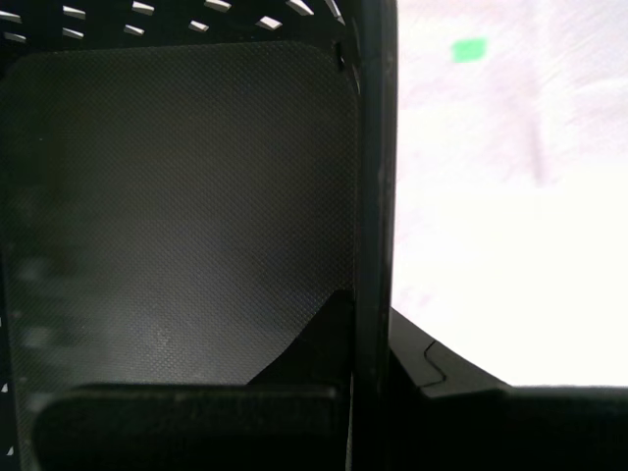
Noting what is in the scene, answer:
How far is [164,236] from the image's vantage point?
161mm

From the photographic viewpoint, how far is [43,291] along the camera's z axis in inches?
6.86

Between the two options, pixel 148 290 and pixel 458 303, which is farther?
pixel 458 303

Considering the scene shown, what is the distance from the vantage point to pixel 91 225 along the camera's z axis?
0.17 m

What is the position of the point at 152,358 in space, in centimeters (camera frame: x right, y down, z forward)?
(-7.4, 5.4, 16.7)

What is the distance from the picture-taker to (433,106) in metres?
0.35

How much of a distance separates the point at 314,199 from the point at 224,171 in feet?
0.13

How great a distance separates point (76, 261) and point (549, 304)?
0.36 meters

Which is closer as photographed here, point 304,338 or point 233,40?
point 304,338

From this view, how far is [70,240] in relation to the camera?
0.17 metres

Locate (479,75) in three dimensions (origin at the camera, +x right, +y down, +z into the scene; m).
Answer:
(0.147, -0.150, 0.346)

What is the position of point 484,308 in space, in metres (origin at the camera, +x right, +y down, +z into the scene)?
(0.151, 0.065, 0.347)

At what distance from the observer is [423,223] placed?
1.169 feet

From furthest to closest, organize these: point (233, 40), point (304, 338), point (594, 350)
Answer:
point (594, 350)
point (233, 40)
point (304, 338)

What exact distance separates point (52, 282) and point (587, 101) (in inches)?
16.32

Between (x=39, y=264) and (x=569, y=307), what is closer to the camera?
(x=39, y=264)

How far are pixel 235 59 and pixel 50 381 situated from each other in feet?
0.55

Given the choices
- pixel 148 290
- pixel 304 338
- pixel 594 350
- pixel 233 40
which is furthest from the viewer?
pixel 594 350

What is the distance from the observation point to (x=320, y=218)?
0.473 ft

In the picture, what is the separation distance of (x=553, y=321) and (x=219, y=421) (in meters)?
0.38

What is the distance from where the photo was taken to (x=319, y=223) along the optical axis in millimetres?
144

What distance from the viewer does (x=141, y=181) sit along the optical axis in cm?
16.0

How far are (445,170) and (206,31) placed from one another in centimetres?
26.5
